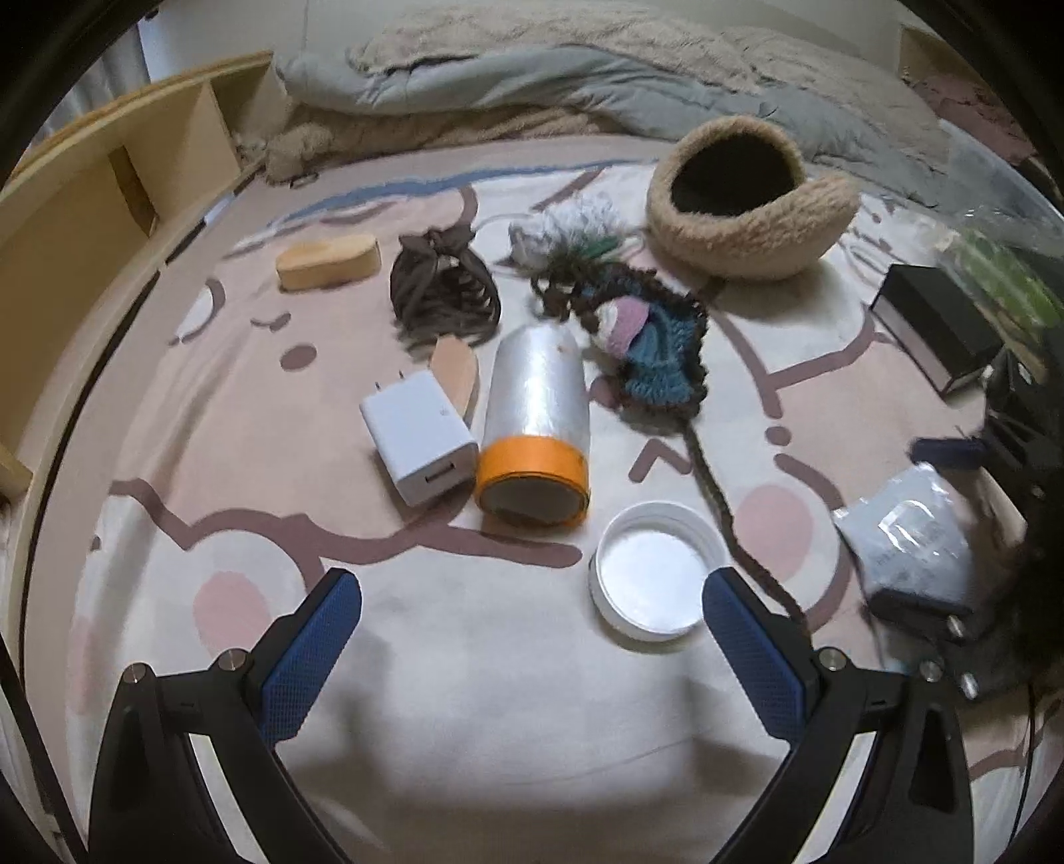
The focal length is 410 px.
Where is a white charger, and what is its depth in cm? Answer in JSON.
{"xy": [419, 436], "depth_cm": 14.8}
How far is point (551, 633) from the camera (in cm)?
13.4
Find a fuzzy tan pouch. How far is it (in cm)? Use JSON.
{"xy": [749, 200], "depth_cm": 24.8}
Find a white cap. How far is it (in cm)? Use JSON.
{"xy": [656, 575], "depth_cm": 14.2}
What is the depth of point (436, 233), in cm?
21.4
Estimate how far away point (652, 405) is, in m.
0.175
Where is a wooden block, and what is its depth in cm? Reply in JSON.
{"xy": [330, 262], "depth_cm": 24.6}
